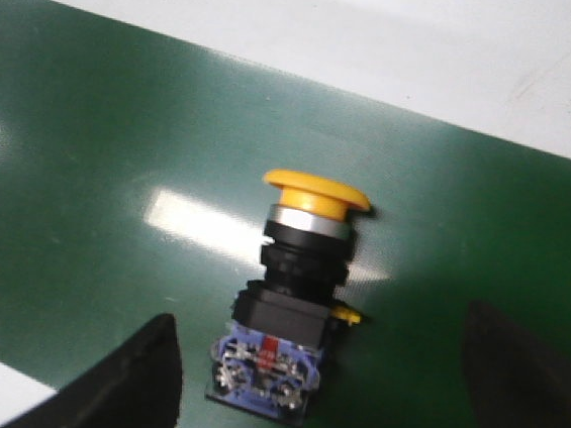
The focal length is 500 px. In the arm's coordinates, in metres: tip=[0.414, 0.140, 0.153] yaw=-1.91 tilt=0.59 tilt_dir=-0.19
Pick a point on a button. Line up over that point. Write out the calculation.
Button: pixel (289, 303)
Going straight down, the gripper lands at: (347, 338)
Offset right in the picture: about -0.016 m
Offset up in the picture: about 0.011 m
Picture right, in the arm's axes = (cos(yaw), sin(yaw)) = (cos(-1.91), sin(-1.91)) = (-0.333, -0.943)
Picture up, in the arm's axes = (-sin(yaw), cos(yaw)) = (0.943, -0.333)
Move = offset right * picture right + offset up * picture up = -0.016 * (-0.333, -0.943) + 0.011 * (0.943, -0.333) = (0.016, 0.011) m
Goal = tip + move = (0.414, 0.140) + (0.016, 0.011) = (0.430, 0.151) m
Distance to move = sqrt(0.016^2 + 0.011^2) = 0.019 m
Lined up before the move (within 0.02 m)? 0.019 < 0.02, so yes
